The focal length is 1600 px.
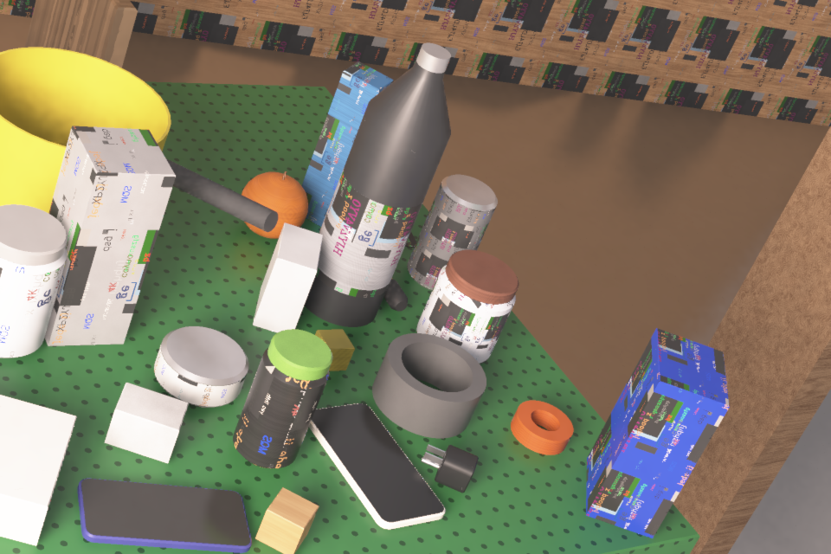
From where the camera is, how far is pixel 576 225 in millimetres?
3939

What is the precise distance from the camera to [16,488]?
1.265 metres

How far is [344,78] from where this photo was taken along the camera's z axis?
1.734 metres

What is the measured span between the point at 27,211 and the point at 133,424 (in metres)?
0.218

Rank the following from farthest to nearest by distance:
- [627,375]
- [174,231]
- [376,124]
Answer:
1. [627,375]
2. [174,231]
3. [376,124]

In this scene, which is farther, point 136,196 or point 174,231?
point 174,231

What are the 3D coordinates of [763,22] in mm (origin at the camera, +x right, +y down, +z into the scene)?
(1016, -745, 4679)

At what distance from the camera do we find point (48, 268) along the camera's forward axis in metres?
1.409

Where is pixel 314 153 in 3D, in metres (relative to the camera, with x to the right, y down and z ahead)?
(-0.113, -0.138, 1.787)

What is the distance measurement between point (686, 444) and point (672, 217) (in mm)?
2701

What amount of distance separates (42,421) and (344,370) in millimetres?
367

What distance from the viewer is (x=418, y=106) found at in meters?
1.553

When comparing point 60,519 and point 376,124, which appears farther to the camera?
point 376,124

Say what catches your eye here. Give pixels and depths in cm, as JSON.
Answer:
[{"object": "bottle", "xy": [381, 192], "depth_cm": 158.9}, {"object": "box", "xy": [339, 136], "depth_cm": 176.6}]

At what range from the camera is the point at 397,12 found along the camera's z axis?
13.801ft

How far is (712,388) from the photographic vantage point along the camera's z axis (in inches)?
58.71

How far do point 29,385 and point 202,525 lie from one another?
217 millimetres

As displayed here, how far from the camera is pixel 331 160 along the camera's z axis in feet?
5.847
